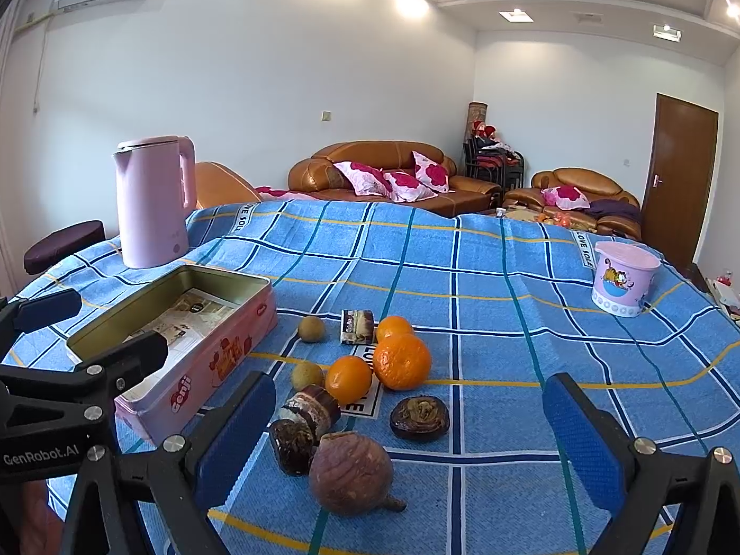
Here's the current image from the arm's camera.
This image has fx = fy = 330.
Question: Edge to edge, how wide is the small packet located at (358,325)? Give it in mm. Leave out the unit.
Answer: 32

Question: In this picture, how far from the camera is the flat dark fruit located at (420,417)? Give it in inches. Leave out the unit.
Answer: 8.3

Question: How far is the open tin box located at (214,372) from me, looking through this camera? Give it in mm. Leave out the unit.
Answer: 228

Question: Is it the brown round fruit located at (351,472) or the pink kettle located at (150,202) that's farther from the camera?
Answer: pink kettle

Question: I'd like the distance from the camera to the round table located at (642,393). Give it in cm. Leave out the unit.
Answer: 24.8

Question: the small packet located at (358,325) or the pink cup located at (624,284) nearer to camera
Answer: small packet

